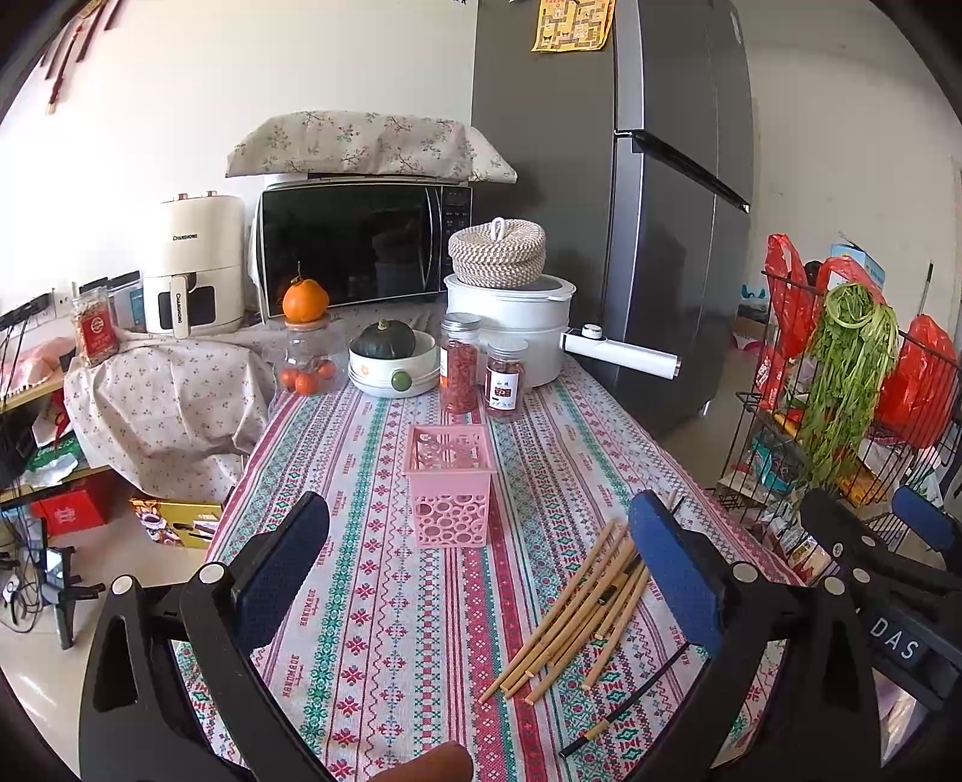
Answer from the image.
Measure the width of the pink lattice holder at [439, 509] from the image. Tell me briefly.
7.0 cm or so.

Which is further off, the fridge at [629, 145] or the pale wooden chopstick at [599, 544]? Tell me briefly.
The fridge is more distant.

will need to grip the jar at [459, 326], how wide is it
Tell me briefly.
It's about 5.6 cm across.

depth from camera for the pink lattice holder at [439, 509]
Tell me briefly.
About 31.8 cm.

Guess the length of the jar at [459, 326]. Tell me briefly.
It's about 15.7 cm long.

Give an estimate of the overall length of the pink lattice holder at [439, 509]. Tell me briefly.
It's 12.0 cm long.

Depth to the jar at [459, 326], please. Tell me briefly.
That's 52.7 cm.

